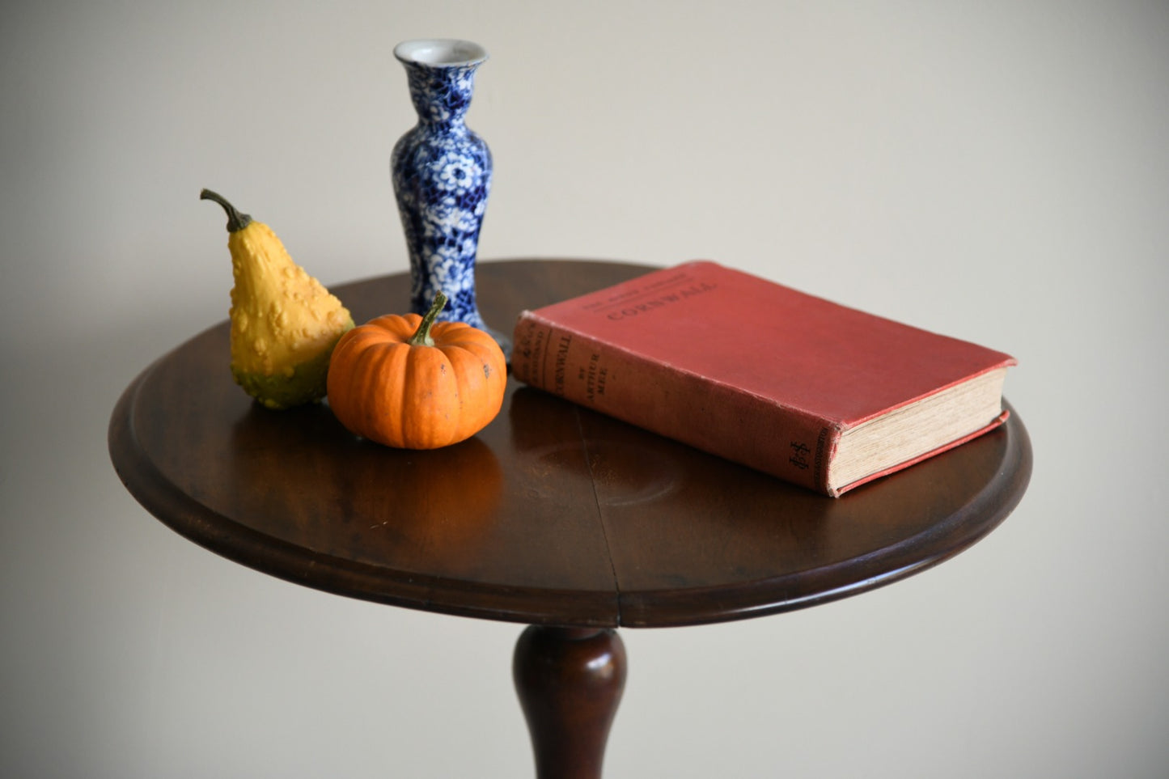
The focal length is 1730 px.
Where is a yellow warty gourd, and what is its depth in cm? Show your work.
Pixel: (276, 316)
Edges: (218, 194), (304, 403)
Size in the image = sqrt((304 - 218)**2 + (403 - 194)**2) = 226 px
Real size ~ 11.5 cm
Depth = focal length * real size / size in the image = 1730 * 11.5 / 226 = 88.0 cm
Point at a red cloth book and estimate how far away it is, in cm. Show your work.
Pixel: (764, 374)
Edges: (515, 332), (1003, 413)
Size in the image = sqrt((1003 - 515)**2 + (413 - 332)**2) = 495 px
Real size ~ 25.5 cm
Depth = focal length * real size / size in the image = 1730 * 25.5 / 495 = 89.1 cm
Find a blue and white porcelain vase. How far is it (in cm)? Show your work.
Pixel: (443, 179)
Edges: (436, 39), (451, 319)
Size in the image = sqrt((451 - 436)**2 + (319 - 39)**2) = 280 px
Real size ~ 15.3 cm
Depth = focal length * real size / size in the image = 1730 * 15.3 / 280 = 94.5 cm
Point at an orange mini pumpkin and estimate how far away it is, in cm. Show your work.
Pixel: (417, 379)
Edges: (328, 383), (505, 379)
Size in the image = sqrt((505 - 328)**2 + (383 - 379)**2) = 177 px
Real size ~ 8.7 cm
Depth = focal length * real size / size in the image = 1730 * 8.7 / 177 = 85.0 cm
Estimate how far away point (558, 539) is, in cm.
80.2
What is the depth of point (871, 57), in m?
1.25
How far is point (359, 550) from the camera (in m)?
0.79
